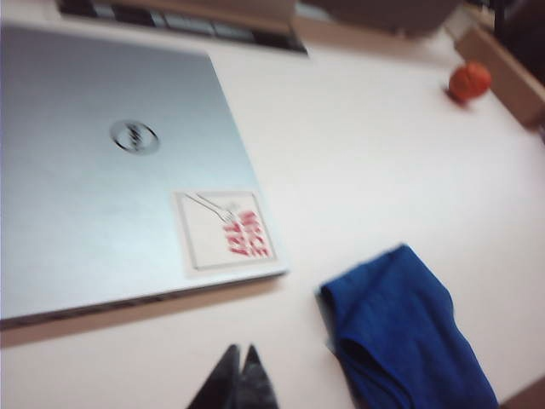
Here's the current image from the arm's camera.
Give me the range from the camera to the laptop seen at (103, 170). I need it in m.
0.334 metres
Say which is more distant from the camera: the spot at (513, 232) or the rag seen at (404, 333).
The spot at (513, 232)
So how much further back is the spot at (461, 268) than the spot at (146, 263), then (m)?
0.186 metres
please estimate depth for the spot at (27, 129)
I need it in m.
0.330 metres
